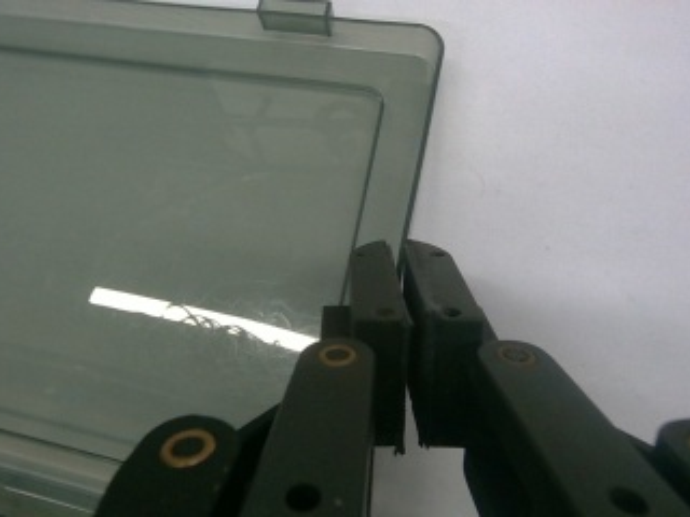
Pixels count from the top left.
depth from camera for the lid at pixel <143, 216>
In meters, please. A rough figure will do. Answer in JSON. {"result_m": 0.13}
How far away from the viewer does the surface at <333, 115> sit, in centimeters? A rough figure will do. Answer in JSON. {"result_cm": 12}
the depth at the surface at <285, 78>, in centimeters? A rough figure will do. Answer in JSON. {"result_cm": 12}
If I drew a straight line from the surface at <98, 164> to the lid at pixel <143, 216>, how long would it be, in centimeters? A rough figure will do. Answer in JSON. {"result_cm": 2}
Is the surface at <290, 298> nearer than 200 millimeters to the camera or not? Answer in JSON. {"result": true}
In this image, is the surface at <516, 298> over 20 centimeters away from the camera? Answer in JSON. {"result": false}
